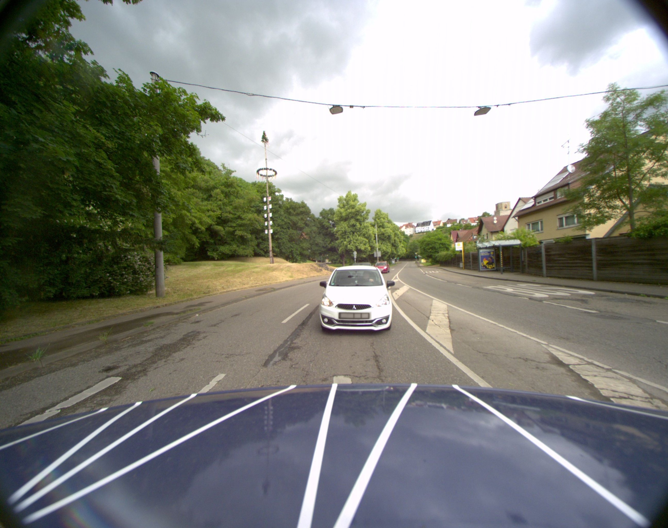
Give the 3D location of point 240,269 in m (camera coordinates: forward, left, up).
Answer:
(25.26, 10.18, -0.25)

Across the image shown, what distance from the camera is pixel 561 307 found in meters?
7.74

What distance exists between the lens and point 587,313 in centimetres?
688

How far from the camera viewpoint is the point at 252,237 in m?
42.2

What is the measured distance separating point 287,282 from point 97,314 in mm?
12285

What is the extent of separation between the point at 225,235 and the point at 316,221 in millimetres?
31316

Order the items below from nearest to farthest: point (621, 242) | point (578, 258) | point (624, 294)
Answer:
point (624, 294)
point (621, 242)
point (578, 258)

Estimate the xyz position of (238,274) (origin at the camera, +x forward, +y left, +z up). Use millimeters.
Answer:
(20551, 8500, -690)

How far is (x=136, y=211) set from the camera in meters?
6.92

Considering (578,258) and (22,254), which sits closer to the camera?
(22,254)

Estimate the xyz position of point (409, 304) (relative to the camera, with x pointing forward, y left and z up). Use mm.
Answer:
(9065, -2872, -1470)

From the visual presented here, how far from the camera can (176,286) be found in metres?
13.5

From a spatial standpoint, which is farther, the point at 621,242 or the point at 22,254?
the point at 621,242

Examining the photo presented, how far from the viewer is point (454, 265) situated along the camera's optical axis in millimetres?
37153

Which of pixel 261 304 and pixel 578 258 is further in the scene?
pixel 578 258

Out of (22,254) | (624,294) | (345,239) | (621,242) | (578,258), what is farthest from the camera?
(345,239)

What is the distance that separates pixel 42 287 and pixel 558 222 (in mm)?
36716

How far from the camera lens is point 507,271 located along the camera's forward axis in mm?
21044

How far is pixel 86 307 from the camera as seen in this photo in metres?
8.66

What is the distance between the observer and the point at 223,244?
38.6 m

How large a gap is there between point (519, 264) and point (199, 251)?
2001 inches

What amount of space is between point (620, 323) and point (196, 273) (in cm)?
2308

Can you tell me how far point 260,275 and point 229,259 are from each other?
2252cm
